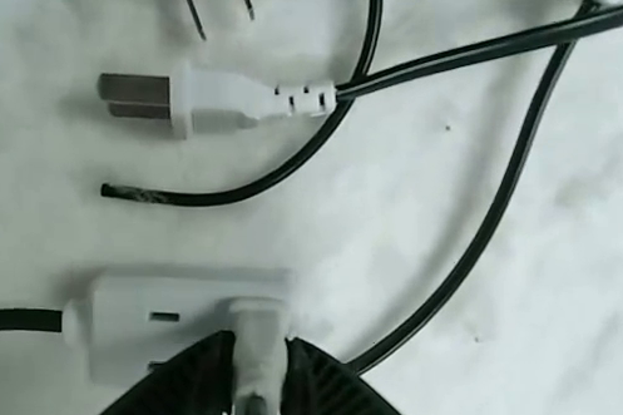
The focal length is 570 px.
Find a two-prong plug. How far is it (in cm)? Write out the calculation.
Location: (252, 346)
Edges: (233, 365), (288, 363)
Span in the image = √((288 − 233)² + (365 − 363)²) = 55 px
Real span ≈ 1.2 cm
Distance = focal length × real span / span in the image = 570 × 1.2 / 55 = 12.4 cm
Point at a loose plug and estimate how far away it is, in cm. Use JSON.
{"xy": [193, 98], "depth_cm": 12.5}
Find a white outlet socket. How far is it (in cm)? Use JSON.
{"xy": [168, 322], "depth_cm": 14.3}
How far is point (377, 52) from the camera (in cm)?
14.3
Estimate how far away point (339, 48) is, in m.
0.142
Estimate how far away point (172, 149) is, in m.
0.145
